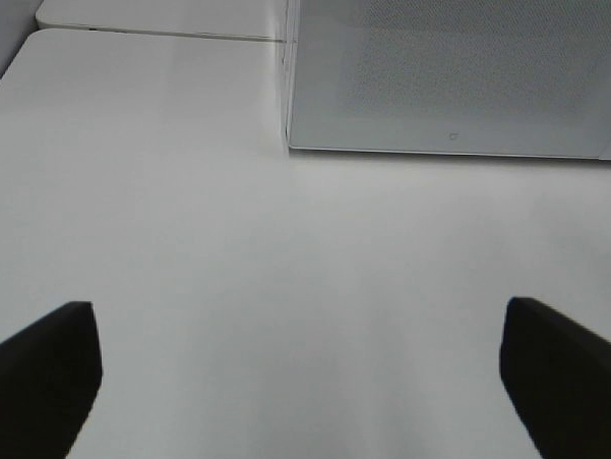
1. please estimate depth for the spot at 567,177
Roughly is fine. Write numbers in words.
twenty inches
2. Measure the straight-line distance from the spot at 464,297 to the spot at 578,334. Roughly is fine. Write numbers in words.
thirteen inches
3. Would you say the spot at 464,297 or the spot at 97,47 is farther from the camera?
the spot at 97,47
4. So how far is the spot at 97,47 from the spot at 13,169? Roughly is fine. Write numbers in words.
nine inches
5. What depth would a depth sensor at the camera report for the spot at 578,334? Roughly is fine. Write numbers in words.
four inches
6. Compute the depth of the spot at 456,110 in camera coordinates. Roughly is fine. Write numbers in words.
eighteen inches
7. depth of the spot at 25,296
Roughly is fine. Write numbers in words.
sixteen inches
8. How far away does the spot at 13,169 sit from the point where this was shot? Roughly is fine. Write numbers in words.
nineteen inches
